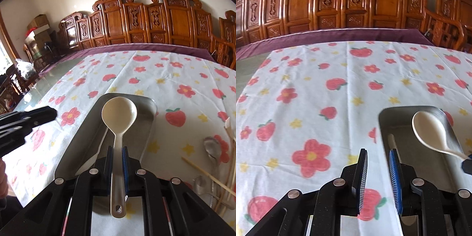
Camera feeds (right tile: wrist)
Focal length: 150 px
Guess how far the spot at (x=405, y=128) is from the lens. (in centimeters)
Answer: 26.9
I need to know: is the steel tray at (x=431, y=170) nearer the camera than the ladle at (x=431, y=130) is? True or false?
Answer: False
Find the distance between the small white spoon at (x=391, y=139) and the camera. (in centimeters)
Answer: 25.4
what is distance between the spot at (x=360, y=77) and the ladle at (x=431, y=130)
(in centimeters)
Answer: 24.7
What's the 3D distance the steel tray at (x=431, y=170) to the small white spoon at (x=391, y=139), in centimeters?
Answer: 8.7
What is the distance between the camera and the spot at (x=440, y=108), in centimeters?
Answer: 30.6
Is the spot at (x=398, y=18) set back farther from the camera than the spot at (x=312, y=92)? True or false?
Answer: True
